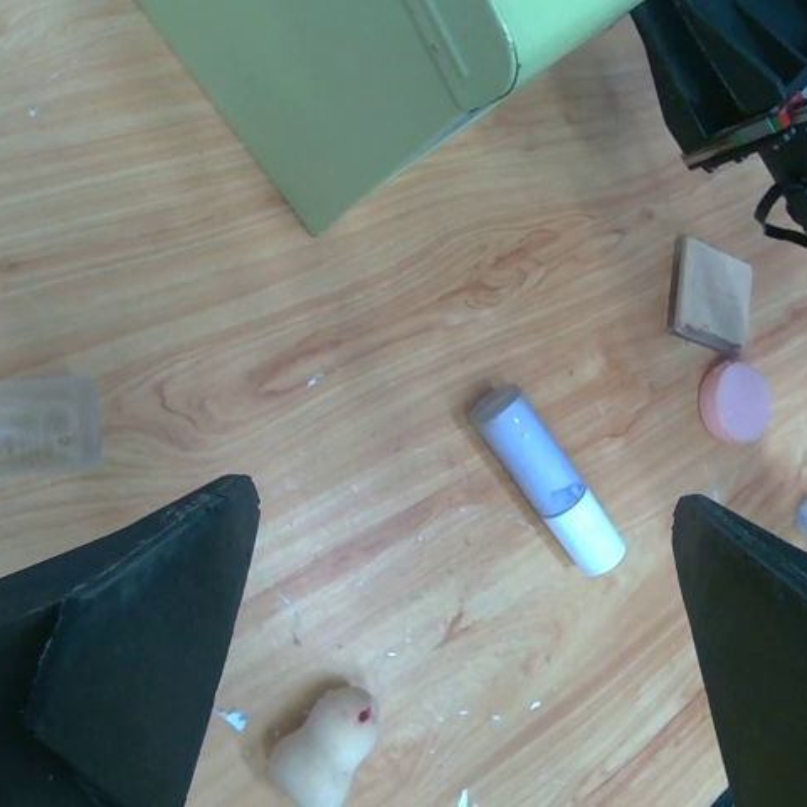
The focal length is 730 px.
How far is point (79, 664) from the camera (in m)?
0.082
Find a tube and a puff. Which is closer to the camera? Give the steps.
Tube: at (548, 483), depth ≈ 38.8 cm
Puff: at (735, 400), depth ≈ 48.5 cm
Depths: 38.8 < 48.5
Closer: tube
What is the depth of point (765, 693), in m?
0.101
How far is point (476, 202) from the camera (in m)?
0.412
